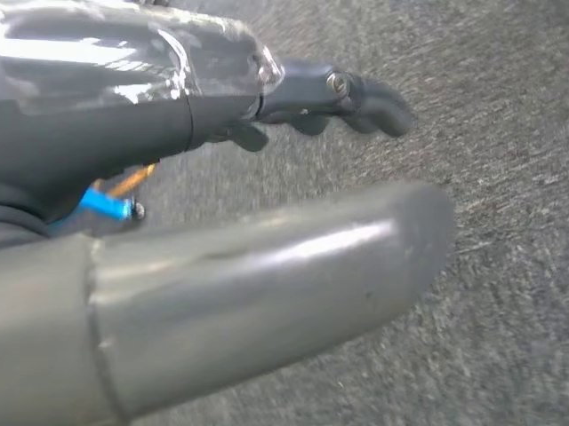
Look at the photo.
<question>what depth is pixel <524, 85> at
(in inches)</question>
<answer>16.8</answer>
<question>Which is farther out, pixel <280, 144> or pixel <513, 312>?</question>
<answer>pixel <280, 144></answer>
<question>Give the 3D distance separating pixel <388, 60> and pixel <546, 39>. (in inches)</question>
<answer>8.0</answer>
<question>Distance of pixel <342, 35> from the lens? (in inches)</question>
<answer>25.0</answer>
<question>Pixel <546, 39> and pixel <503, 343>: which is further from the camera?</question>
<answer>pixel <546, 39></answer>
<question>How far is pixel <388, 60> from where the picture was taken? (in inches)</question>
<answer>22.0</answer>
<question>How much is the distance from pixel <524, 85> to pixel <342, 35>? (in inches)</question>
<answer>12.4</answer>
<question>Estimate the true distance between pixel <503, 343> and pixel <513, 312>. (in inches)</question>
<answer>1.2</answer>
